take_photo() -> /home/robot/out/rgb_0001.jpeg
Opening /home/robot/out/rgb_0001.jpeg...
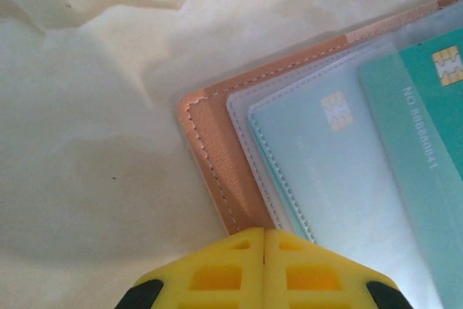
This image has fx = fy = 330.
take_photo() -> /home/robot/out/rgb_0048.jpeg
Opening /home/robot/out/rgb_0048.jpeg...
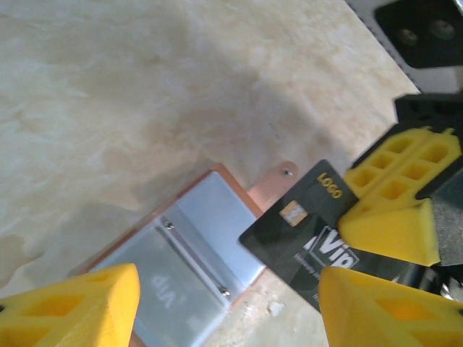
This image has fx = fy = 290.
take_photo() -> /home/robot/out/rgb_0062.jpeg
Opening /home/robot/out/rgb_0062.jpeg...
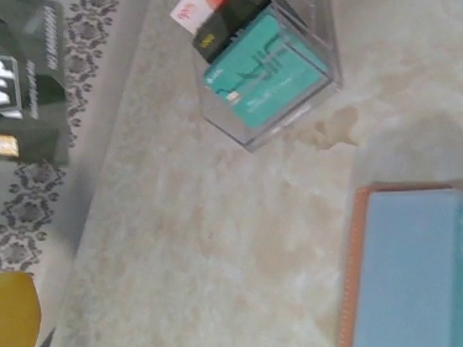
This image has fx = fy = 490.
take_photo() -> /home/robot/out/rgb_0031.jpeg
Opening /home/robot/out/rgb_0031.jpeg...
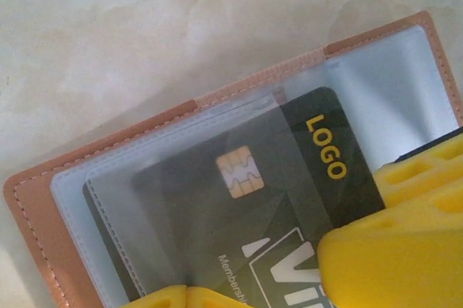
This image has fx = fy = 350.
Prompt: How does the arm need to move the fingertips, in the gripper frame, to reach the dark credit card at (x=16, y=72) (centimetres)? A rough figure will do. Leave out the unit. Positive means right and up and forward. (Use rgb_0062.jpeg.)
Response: [-10, 0, 11]

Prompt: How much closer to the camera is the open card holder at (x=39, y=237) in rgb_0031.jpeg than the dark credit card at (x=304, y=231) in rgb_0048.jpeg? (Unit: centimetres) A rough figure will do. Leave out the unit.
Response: 4

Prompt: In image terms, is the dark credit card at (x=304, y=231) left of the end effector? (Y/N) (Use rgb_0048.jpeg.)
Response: N

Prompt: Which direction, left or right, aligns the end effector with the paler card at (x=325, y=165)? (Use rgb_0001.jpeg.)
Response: right

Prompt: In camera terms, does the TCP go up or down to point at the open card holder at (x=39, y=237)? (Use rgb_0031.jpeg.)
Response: up

